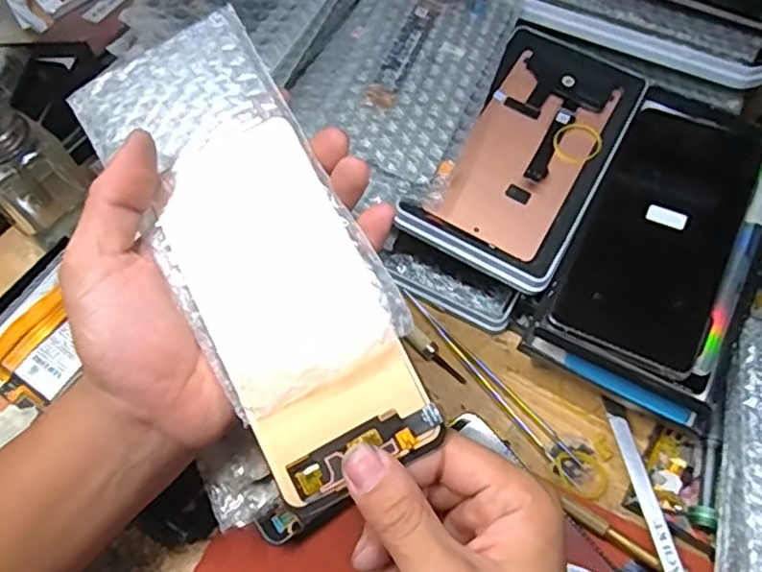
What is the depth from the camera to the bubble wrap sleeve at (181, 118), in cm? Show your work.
Edges: (215, 10), (400, 335)
Actual size across the line of sight ~ 16.4 cm
Size in pixels = sqrt((400 - 215)**2 + (335 - 10)**2) = 374 px
Focal length ~ 640 px
Depth = focal length * actual size / size in pixels = 640 * 16.4 / 374 = 28.1 cm
